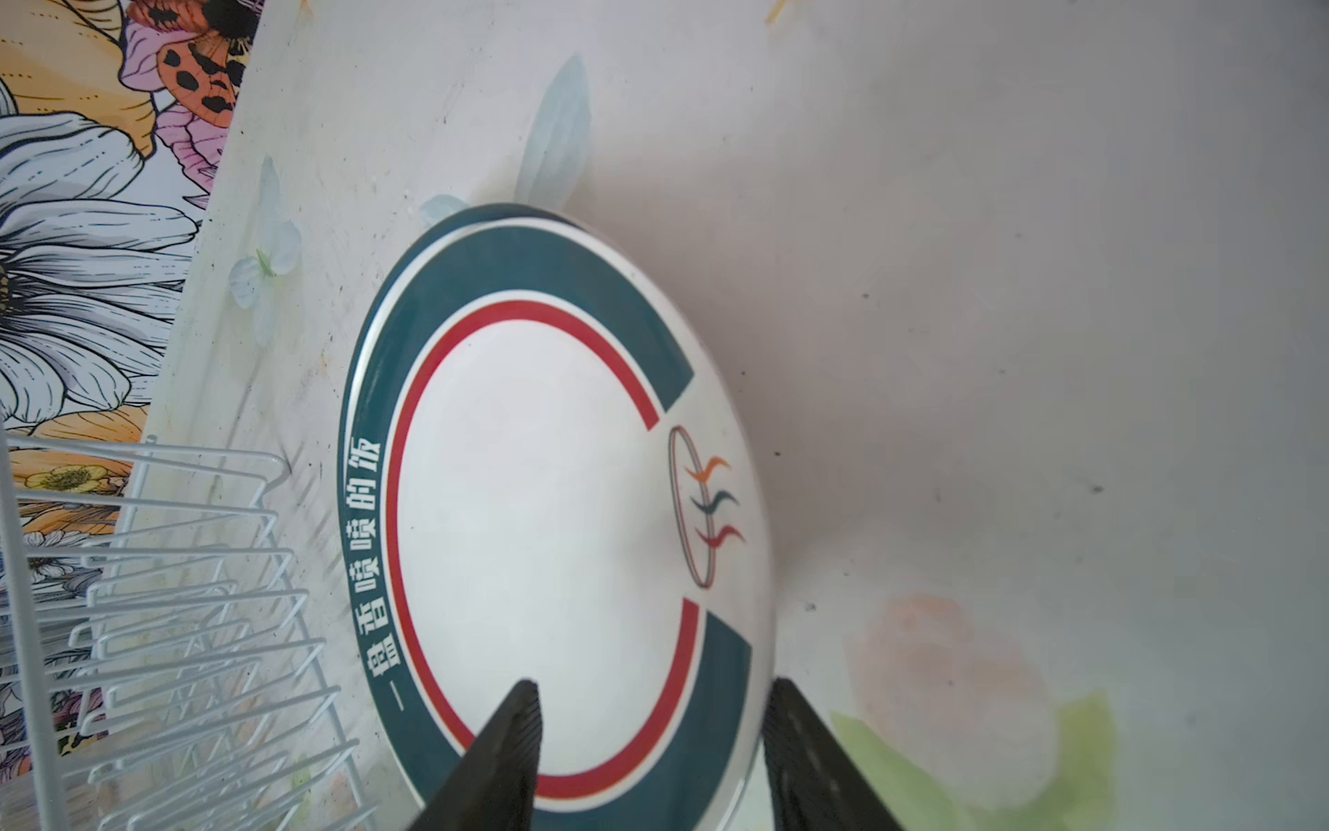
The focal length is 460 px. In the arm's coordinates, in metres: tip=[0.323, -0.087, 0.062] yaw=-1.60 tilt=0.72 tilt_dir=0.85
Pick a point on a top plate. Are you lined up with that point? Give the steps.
Top plate: at (556, 546)
Where the gripper would land if lowered straight down: (691, 664)
Offset right in the picture ≈ -0.057 m
Offset up in the picture ≈ 0.016 m
Picture right, in the arm's axes = (cos(yaw), sin(yaw)) = (cos(-1.60), sin(-1.60)) = (-0.029, -1.000)
Picture up, in the arm's axes = (-sin(yaw), cos(yaw)) = (1.000, -0.029)
Move = offset right * picture right + offset up * picture up = -0.057 * (-0.029, -1.000) + 0.016 * (1.000, -0.029) = (0.018, 0.057) m
Target = tip + move = (0.323, -0.087) + (0.018, 0.057) = (0.341, -0.030) m
Distance to move = sqrt(0.018^2 + 0.057^2) = 0.060 m
Lined up (within 0.02 m)? 0.060 >= 0.02, so no
